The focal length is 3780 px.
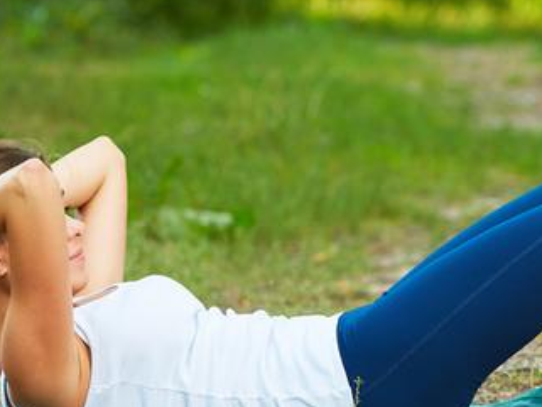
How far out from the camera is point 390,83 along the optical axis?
82.9ft

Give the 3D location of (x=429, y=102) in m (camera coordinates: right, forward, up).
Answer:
(0.98, 23.33, 0.63)

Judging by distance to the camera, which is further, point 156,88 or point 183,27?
point 183,27

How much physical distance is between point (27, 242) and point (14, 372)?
36 cm

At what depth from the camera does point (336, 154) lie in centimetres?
1883

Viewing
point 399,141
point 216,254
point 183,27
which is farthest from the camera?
point 183,27

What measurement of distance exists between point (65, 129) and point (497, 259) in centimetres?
1109

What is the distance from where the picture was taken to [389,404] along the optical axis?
8431mm

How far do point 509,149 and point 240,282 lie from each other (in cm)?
638

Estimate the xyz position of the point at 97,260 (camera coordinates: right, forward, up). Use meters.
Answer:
(-0.42, 9.12, -0.14)

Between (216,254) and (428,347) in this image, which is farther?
(216,254)

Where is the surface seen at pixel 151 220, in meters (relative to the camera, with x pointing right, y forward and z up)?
(-0.48, 15.07, -0.07)

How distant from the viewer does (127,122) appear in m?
19.8

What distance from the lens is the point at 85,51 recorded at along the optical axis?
28.7 metres

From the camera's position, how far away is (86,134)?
61.6ft

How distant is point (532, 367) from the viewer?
11077 mm

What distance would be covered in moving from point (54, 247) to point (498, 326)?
3.39ft

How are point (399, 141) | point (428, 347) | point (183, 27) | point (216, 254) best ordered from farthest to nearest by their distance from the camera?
point (183, 27)
point (399, 141)
point (216, 254)
point (428, 347)

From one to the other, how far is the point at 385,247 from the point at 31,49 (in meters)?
11.4

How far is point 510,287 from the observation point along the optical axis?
839 cm

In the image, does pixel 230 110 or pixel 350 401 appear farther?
pixel 230 110

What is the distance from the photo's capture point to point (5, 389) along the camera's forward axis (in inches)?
331

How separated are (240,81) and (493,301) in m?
15.3
